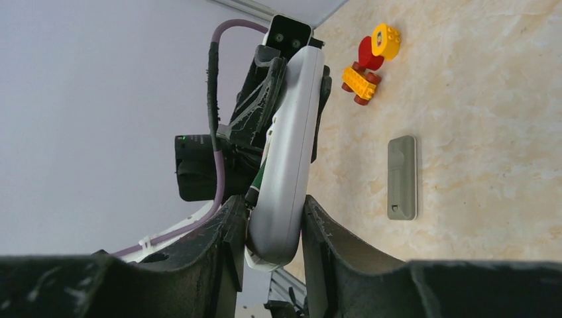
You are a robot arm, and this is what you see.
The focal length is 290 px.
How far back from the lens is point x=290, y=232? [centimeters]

13.0 centimeters.

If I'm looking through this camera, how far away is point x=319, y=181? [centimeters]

69.5 centimeters.

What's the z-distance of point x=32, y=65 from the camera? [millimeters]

623 millimeters.

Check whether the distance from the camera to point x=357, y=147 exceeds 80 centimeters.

No.

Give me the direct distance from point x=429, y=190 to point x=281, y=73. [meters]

0.349 meters.

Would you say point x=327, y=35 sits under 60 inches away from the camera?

Yes.

